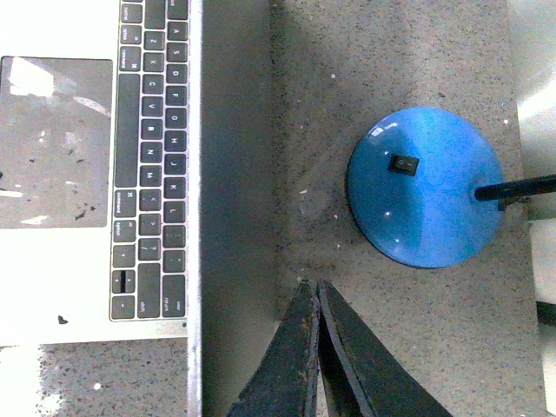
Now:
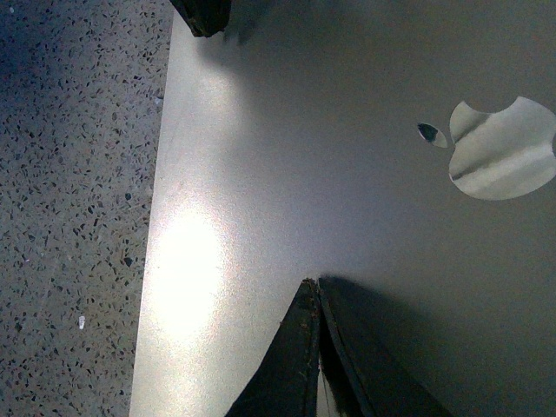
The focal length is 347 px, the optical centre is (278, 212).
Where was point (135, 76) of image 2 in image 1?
out of view
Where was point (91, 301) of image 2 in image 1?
out of view
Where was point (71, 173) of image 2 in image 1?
out of view
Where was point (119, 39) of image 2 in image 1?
out of view
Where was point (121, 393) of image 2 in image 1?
out of view
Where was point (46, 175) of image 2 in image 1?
out of view
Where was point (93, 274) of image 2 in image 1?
out of view
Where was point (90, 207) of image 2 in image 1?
out of view
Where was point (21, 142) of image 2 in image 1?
out of view
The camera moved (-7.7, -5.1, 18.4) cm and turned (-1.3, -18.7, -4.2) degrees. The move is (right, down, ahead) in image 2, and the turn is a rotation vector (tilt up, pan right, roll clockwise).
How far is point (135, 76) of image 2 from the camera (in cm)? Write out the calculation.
Same point in image 1: out of view, so can't triangulate
Depth ≈ 14.4 cm
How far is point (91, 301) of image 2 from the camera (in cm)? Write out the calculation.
Same point in image 1: out of view, so can't triangulate
Depth ≈ 13.8 cm
